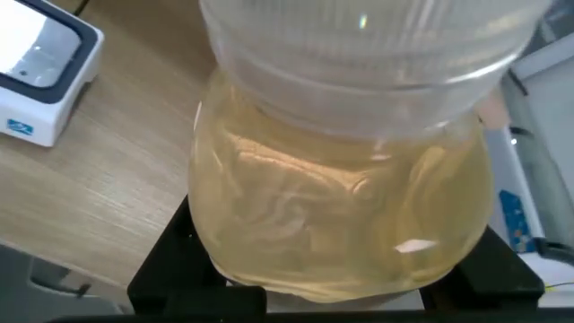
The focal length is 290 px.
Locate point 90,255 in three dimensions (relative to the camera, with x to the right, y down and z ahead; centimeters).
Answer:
(-19.9, 9.7, 29.6)

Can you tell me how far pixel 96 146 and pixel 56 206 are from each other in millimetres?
75

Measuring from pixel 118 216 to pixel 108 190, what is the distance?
0.031m

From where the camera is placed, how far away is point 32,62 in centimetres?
26.4

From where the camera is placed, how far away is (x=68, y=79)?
28.1cm

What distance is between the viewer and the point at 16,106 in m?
0.247

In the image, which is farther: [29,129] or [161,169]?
[161,169]

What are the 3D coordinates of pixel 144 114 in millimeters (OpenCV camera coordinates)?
(-182, -59, 378)

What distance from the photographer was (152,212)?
1.130ft

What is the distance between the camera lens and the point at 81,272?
0.288 meters

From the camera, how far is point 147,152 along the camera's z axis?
1.195ft

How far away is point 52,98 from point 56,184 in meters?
0.089

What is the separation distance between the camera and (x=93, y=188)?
31.7 cm

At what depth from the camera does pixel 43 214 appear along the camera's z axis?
0.285m

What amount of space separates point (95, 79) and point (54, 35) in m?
0.075
